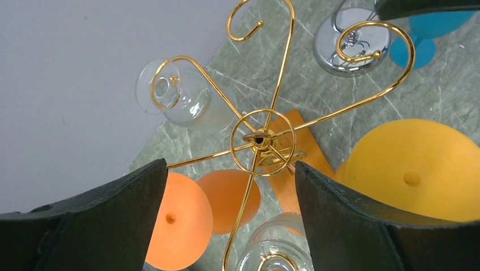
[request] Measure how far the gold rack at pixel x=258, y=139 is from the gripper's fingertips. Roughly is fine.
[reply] 6 centimetres
